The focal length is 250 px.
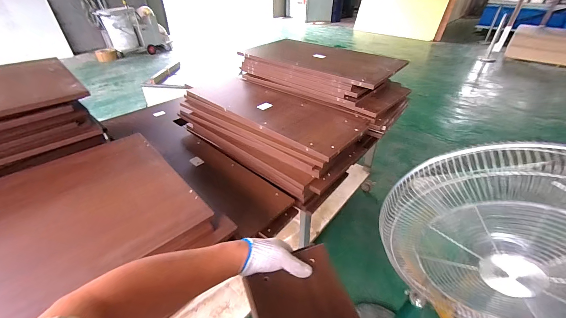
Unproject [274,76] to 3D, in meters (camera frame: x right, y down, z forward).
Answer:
(-0.043, -0.415, 1.270)

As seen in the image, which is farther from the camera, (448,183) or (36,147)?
(36,147)

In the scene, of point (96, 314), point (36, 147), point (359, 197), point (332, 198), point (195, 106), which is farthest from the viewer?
point (359, 197)

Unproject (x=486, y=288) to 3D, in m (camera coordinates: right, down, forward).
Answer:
(0.421, 0.267, 0.523)

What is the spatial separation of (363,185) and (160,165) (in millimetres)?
1691

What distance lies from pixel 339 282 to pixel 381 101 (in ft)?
2.798

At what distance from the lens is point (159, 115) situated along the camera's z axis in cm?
152.0

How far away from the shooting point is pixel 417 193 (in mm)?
525

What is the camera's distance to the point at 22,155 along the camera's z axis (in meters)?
0.842

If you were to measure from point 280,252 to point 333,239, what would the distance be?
50.49 inches

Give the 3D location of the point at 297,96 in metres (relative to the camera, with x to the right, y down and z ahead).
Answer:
(0.070, -0.298, 1.203)

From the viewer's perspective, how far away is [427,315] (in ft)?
4.209

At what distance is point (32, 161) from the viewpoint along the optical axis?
2.853 ft

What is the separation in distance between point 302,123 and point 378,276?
110.1 centimetres

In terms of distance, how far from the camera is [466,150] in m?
0.473

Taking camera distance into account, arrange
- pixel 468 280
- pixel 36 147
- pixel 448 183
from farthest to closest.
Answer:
pixel 36 147 → pixel 468 280 → pixel 448 183

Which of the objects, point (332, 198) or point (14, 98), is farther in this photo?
point (332, 198)

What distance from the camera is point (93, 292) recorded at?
29.5 centimetres

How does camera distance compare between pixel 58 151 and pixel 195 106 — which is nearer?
pixel 58 151

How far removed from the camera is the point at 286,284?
0.458m

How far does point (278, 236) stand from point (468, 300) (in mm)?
1038

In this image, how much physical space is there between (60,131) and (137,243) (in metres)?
0.638

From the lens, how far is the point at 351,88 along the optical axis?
41.39 inches
